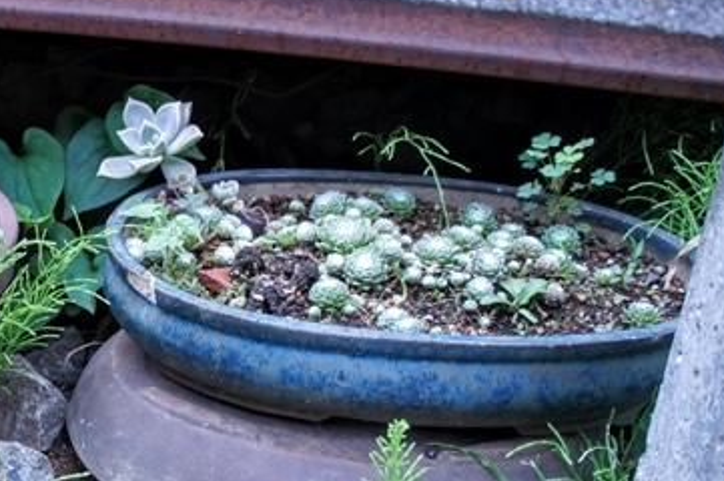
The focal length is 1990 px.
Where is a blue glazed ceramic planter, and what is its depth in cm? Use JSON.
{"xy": [382, 355], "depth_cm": 109.7}
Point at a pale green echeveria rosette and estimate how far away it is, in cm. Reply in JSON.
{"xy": [155, 143], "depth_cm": 126.7}
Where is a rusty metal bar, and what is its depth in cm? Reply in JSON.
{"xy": [113, 15], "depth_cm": 131.8}
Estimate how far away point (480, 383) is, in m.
1.096
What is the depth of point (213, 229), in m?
1.234
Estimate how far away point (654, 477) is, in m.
0.973
